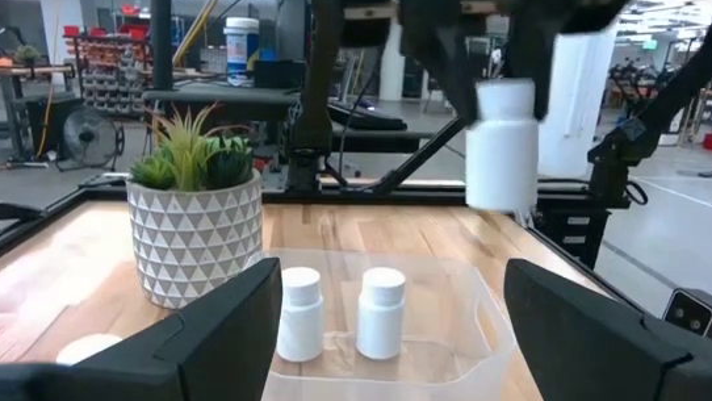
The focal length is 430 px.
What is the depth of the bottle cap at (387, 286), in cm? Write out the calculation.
True size ≈ 3.6 cm
Endpoints: (363, 284), (404, 288)
Size in pixels = √((404 − 363)² + (288 − 284)²) = 41 px
Depth = focal length × true size / size in pixels = 430 × 3.6 / 41 = 37.8 cm
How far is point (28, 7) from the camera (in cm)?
397.4
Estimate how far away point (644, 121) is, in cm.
83.6
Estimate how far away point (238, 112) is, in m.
0.997
